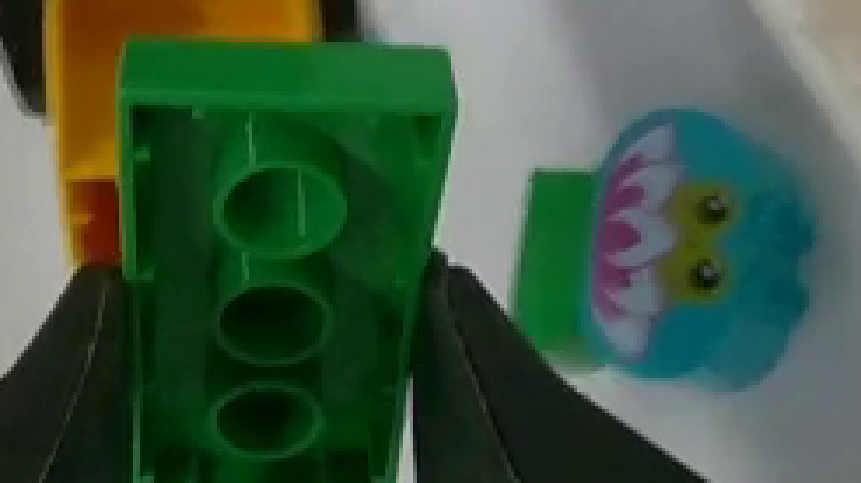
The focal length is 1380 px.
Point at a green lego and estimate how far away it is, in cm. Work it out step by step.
Location: (278, 162)
Endpoints: (127, 278), (421, 278)
Size in pixels = 421 - 127 = 294 px
Actual size ≈ 2.9 cm
Depth = focal length * actual size / size in pixels = 1380 * 2.9 / 294 = 13.6 cm
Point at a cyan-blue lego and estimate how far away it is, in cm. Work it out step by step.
Location: (708, 232)
Endpoints: (682, 377), (719, 121)
Size in pixels = sqrt((719 - 682)^2 + (377 - 121)^2) = 259 px
Actual size ≈ 5.8 cm
Depth = focal length * actual size / size in pixels = 1380 * 5.8 / 259 = 30.9 cm
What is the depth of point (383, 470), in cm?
15.4
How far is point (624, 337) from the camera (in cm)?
31.3
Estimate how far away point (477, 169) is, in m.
0.39
